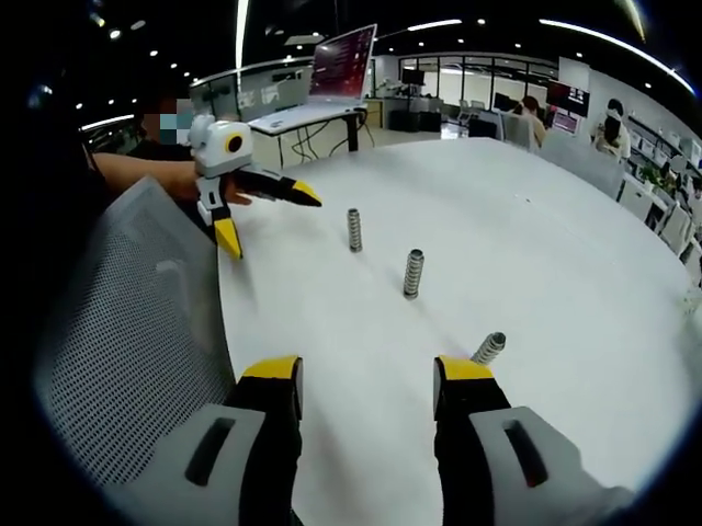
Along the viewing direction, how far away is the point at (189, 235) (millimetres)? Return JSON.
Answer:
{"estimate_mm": 295}
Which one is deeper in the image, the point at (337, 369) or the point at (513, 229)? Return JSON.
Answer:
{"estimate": "point at (513, 229)"}
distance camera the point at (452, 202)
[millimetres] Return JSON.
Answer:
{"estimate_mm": 397}
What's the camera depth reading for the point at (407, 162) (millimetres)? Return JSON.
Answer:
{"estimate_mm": 577}
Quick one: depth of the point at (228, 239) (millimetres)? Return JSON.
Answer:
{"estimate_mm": 211}
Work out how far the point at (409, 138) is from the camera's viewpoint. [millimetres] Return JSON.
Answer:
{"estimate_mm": 3879}
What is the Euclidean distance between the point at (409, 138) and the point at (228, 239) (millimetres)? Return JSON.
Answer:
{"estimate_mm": 4414}
